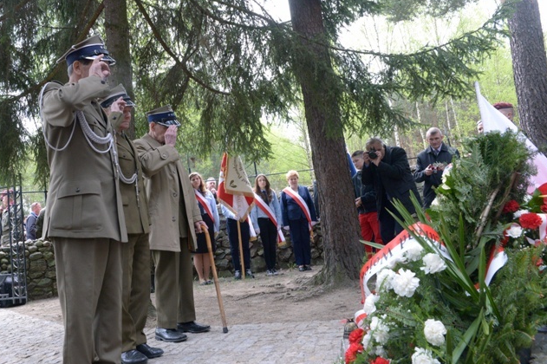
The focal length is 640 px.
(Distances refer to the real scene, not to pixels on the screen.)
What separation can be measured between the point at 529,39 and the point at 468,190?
23.2 feet

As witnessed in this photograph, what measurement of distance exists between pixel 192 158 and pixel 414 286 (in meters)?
7.73

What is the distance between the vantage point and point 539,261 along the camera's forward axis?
3.07 m

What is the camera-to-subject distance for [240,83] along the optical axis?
7879 mm

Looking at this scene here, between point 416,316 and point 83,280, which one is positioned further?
point 83,280

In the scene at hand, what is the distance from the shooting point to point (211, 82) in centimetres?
856

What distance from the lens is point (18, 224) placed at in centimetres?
1138

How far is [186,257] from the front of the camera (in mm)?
6110

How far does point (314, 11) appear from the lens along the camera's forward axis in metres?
8.41

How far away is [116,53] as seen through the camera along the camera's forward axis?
7.23 meters

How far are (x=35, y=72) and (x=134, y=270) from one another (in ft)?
13.9

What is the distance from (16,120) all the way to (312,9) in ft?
13.0

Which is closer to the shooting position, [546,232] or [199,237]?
[546,232]

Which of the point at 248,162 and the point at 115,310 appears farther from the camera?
the point at 248,162

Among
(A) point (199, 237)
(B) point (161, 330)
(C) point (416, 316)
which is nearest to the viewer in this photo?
(C) point (416, 316)

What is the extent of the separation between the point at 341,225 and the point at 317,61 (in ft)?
7.17

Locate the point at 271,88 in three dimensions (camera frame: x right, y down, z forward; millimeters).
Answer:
(-21, -1125, 7764)

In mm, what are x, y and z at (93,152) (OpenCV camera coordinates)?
(-1095, -176, 3899)

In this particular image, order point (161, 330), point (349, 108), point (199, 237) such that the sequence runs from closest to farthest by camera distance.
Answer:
point (161, 330) → point (349, 108) → point (199, 237)

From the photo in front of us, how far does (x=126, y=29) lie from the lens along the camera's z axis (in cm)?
733

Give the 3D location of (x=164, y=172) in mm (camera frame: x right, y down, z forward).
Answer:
(-980, -89, 5765)

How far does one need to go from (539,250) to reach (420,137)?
34.0 m

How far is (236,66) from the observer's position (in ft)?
25.9
